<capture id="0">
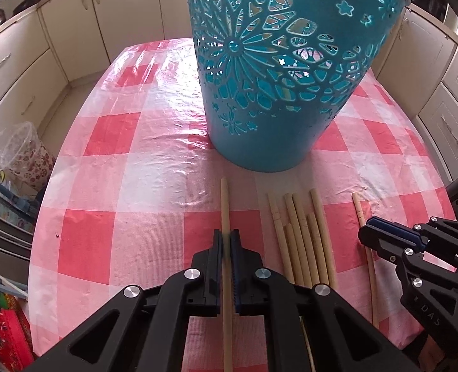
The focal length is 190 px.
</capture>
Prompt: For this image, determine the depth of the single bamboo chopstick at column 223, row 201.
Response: 141 mm.

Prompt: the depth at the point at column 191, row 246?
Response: 124 mm, roughly.

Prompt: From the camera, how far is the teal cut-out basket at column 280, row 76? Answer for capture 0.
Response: It's 74 mm away.

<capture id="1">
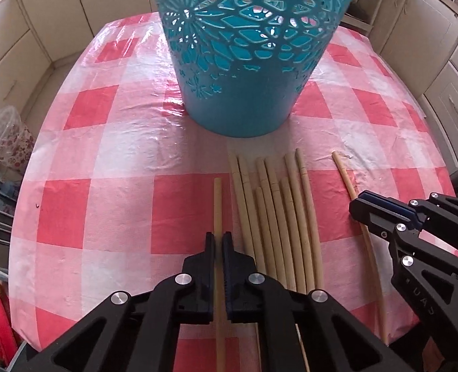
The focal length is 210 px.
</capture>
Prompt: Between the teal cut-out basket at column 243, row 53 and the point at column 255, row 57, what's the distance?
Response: That's roughly 6 mm.

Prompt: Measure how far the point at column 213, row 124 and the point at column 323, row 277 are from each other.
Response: The distance is about 138 mm.

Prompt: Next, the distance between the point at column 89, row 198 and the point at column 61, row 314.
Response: Looks like 97 mm.

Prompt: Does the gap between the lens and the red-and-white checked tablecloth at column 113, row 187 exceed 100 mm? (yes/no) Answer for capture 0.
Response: yes

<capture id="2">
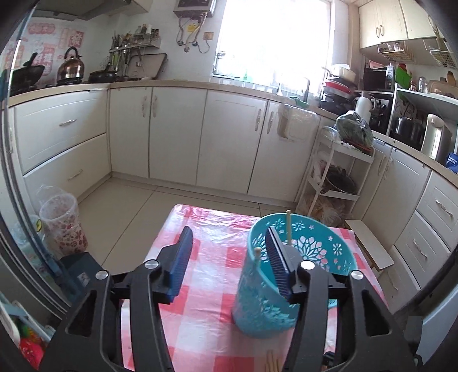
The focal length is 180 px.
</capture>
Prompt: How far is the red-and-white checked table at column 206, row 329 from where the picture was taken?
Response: Roughly 189 mm from the viewpoint.

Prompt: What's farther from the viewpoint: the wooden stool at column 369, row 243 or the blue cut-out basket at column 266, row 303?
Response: That would be the wooden stool.

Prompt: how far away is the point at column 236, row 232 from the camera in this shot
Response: Close to 389 mm.

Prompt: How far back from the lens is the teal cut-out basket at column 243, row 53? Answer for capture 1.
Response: Approximately 84 mm.

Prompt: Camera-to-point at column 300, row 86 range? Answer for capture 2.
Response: I'd say 1353 mm.

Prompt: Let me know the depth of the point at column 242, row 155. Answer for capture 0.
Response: 143 mm or so.

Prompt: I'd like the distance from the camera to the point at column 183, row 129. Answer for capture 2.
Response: Around 1064 mm.

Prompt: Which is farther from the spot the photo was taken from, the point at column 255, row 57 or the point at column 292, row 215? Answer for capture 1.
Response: It's the point at column 292, row 215.

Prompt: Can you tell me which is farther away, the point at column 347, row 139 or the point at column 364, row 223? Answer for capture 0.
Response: The point at column 347, row 139 is deeper.

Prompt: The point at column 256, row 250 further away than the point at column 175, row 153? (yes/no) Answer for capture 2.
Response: no

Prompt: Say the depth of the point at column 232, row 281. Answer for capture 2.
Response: That's 276 mm.

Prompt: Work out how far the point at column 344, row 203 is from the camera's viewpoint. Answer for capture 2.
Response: Around 1043 mm.

